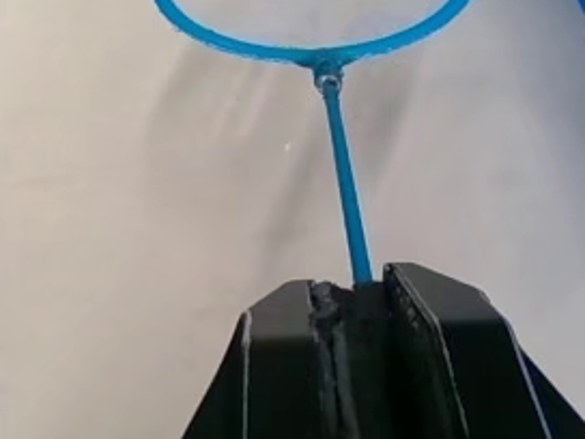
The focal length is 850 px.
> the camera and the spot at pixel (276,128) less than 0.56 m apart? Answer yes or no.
Yes
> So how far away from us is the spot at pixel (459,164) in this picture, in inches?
About 10 in
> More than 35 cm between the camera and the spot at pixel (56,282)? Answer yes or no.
No
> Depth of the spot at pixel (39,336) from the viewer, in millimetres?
About 238 mm
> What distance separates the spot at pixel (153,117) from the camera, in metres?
About 0.27 m
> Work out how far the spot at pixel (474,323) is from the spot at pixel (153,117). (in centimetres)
About 21 cm
